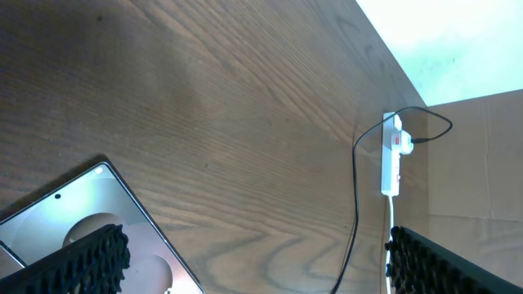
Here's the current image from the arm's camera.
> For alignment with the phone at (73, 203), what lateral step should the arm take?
136 mm to the left, more or less.
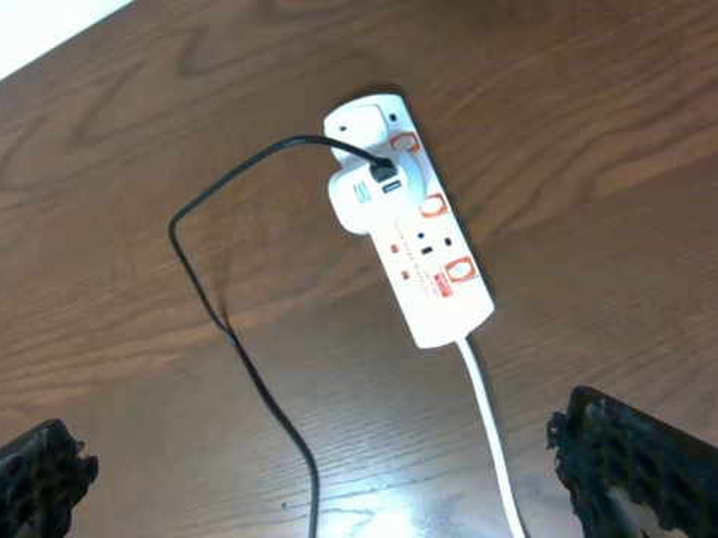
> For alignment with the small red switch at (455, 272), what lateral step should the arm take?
116 mm to the right, more or less.
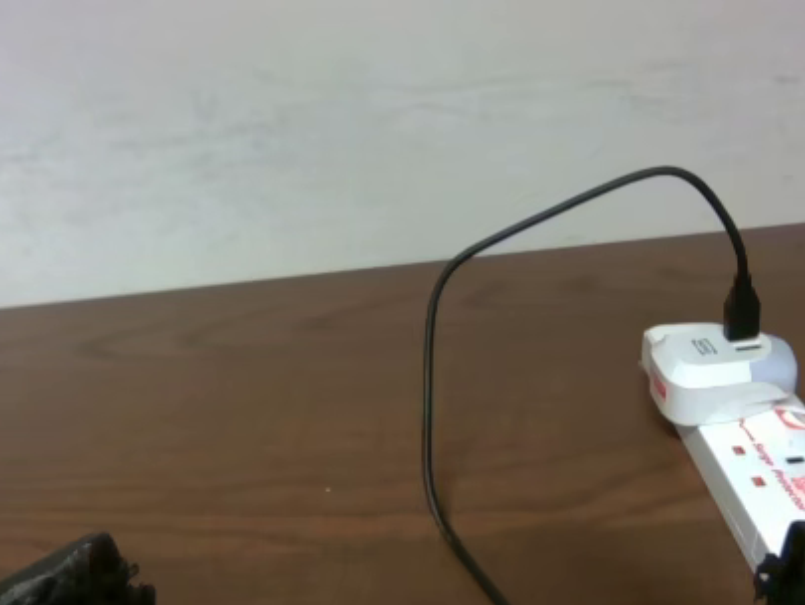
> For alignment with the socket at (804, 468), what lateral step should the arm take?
169 mm to the right, more or less.
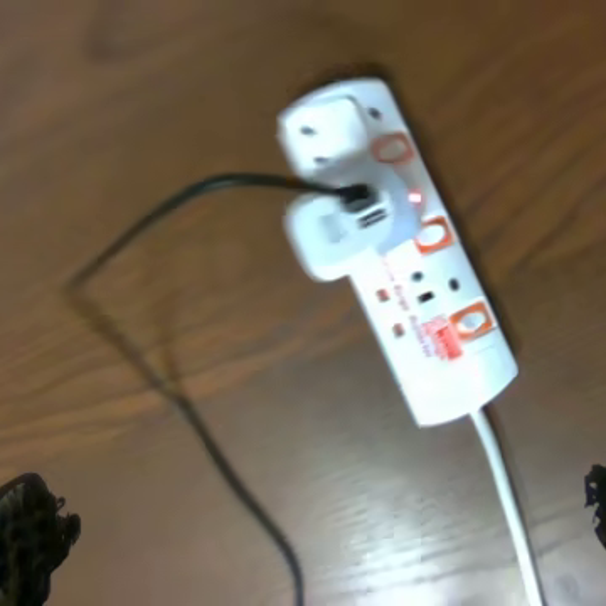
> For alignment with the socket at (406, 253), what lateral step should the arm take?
55 mm to the right, more or less.
